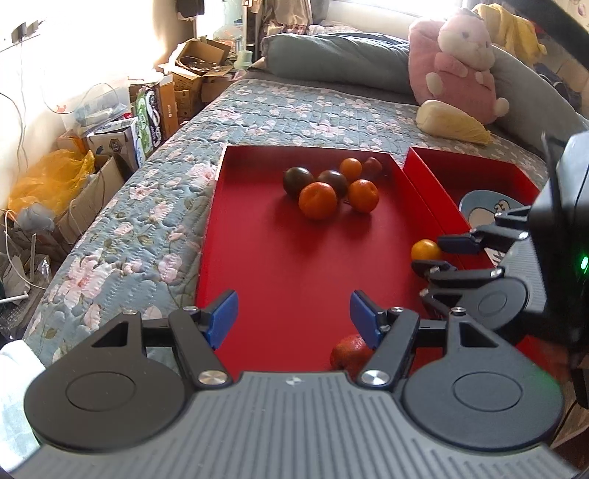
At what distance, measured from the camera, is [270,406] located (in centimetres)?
4.9

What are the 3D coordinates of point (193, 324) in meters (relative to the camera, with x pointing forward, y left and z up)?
(0.087, 0.035, -0.032)

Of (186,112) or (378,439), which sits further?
(186,112)

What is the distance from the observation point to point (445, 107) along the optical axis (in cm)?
49.7

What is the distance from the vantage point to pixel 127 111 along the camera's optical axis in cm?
97.9

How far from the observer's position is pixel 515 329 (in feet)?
0.340

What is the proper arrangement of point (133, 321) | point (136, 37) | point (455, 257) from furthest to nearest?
point (136, 37), point (455, 257), point (133, 321)

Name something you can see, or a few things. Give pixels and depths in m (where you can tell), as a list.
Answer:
- yellow cushion (453,123): 0.504 m
- yellow bag (48,177)
- red fruit (348,356): 0.171 m
- pink plush toy (460,70): 0.548 m
- floral quilted bed (147,206): 0.297 m

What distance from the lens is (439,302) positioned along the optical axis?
163 mm

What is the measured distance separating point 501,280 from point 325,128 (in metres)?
0.432

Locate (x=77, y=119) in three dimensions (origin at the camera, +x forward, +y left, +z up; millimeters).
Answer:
(773, 872, 450)

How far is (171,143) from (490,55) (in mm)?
853

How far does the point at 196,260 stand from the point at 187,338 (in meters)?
0.181

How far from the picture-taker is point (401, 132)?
51.8cm

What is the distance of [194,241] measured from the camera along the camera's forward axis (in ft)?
0.867

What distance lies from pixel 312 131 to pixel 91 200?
76.2cm

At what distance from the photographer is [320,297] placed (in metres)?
0.234
